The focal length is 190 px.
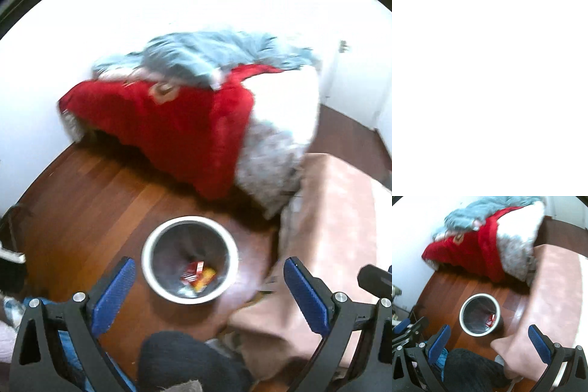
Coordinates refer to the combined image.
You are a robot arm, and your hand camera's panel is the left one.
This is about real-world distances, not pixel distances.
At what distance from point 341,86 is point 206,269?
2.553 metres

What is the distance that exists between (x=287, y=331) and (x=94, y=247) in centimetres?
85.0

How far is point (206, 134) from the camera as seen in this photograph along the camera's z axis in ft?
2.048

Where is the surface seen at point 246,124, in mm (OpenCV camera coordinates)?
(158, -232, 551)

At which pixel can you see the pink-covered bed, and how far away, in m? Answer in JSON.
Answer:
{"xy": [337, 217], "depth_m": 0.334}

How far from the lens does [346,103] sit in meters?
1.566

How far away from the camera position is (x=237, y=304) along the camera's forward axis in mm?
611

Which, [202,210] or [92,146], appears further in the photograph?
[92,146]

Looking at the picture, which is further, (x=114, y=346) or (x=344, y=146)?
(x=344, y=146)

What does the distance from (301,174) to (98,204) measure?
0.983 m

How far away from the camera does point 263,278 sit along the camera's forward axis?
2.188 ft

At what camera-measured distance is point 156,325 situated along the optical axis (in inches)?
22.29

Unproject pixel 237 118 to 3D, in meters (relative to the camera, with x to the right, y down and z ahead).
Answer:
(0.128, -0.252, 0.551)

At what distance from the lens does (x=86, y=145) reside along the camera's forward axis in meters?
1.295

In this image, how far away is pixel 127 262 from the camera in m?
0.100

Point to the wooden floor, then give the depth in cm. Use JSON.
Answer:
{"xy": [86, 211], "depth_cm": 90.5}

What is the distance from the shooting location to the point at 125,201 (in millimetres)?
935

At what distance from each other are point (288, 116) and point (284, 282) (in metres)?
0.492

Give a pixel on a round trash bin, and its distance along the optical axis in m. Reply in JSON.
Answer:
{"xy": [190, 259], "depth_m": 0.684}

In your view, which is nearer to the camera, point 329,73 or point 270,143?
point 270,143
